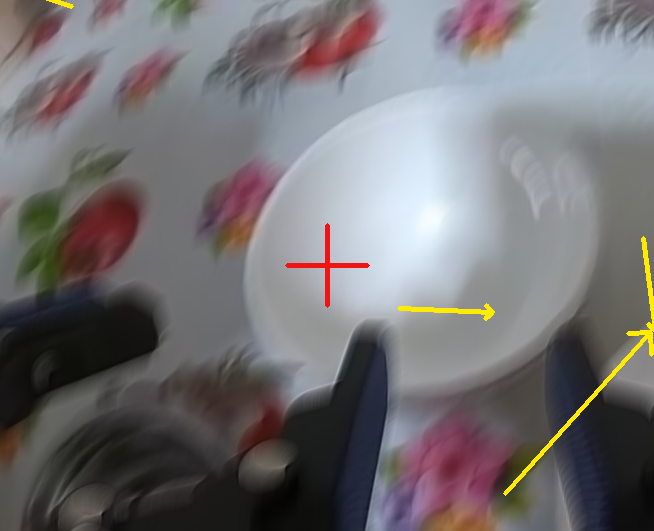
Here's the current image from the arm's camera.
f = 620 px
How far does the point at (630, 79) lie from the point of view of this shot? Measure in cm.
26.7
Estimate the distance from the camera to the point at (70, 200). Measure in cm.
38.7
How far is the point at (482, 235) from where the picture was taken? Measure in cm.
20.8
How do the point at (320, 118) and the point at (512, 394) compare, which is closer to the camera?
point at (512, 394)
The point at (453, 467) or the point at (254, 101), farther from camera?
point at (254, 101)
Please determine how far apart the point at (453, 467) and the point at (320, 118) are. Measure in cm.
20.3
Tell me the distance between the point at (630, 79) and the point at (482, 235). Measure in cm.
13.8
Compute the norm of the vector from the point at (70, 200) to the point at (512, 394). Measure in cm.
30.7
